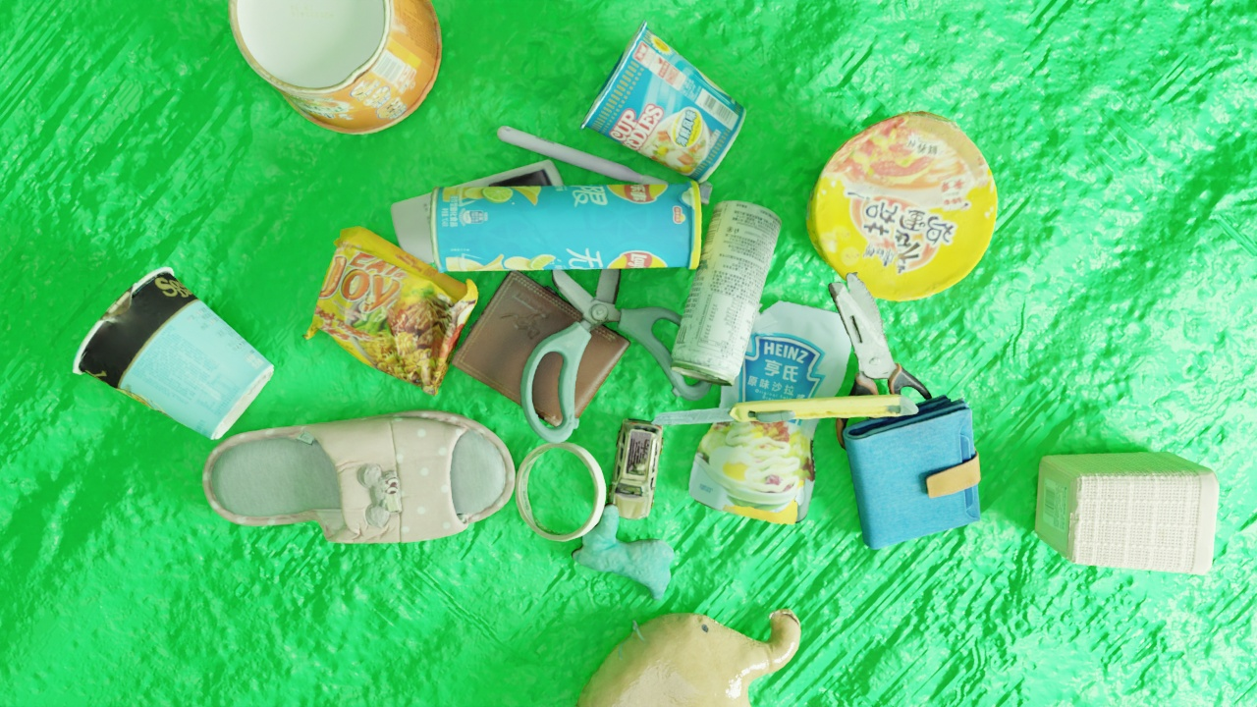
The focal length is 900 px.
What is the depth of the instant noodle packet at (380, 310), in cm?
76.3
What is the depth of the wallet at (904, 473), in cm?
76.8
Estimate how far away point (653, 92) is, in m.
0.678
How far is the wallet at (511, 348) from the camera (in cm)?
77.9
